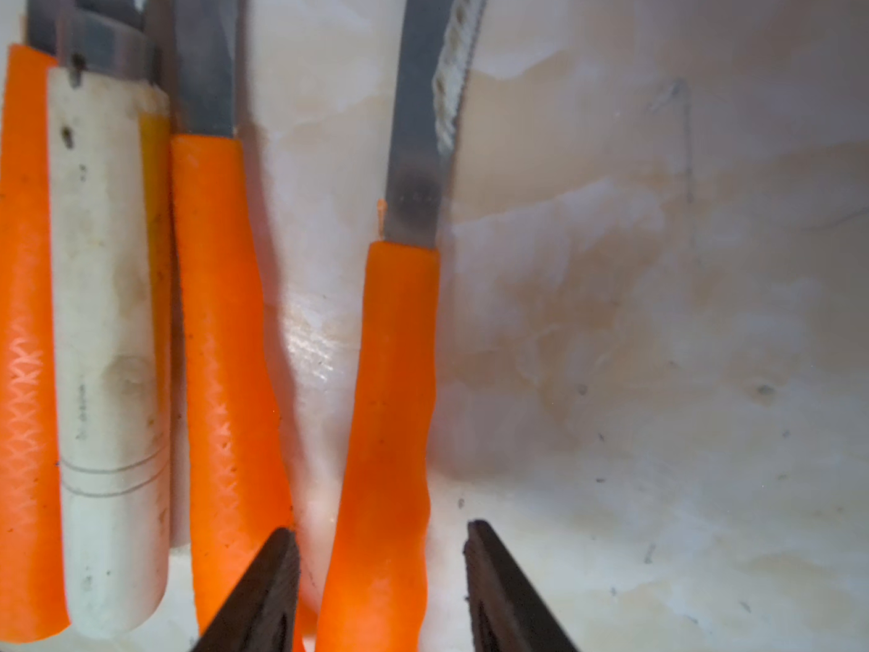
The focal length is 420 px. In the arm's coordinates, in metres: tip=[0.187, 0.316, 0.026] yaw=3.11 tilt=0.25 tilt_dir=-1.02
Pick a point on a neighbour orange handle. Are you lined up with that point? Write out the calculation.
Neighbour orange handle: pixel (373, 601)
Going straight down, the gripper lands at: (387, 543)
Offset right in the picture: about -0.003 m
Offset up in the picture: about -0.016 m
Picture right, in the arm's axes = (cos(yaw), sin(yaw)) = (cos(3.11), sin(3.11)) = (-1.000, 0.032)
Picture up, in the arm's axes = (-sin(yaw), cos(yaw)) = (-0.032, -1.000)
Move = offset right * picture right + offset up * picture up = -0.003 * (-1.000, 0.032) + (-0.016) * (-0.032, -1.000) = (0.004, 0.016) m
Goal = tip + move = (0.187, 0.316) + (0.004, 0.016) = (0.191, 0.332) m
Distance to move = sqrt(0.004^2 + 0.016^2) = 0.016 m
Lined up (within 0.02 m)? 0.016 < 0.02, so yes
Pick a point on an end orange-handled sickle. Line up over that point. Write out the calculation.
End orange-handled sickle: pixel (11, 603)
Going straight down, the gripper lands at: (387, 543)
Offset right in the picture: about -0.101 m
Offset up in the picture: about -0.026 m
Picture right, in the arm's axes = (cos(yaw), sin(yaw)) = (cos(3.11), sin(3.11)) = (-1.000, 0.032)
Picture up, in the arm's axes = (-sin(yaw), cos(yaw)) = (-0.032, -1.000)
Move = offset right * picture right + offset up * picture up = -0.101 * (-1.000, 0.032) + (-0.026) * (-0.032, -1.000) = (0.102, 0.023) m
Goal = tip + move = (0.187, 0.316) + (0.102, 0.023) = (0.289, 0.339) m
Distance to move = sqrt(0.102^2 + 0.023^2) = 0.105 m
Lined up before the move (within 0.02 m)? 0.105 >= 0.02, so no
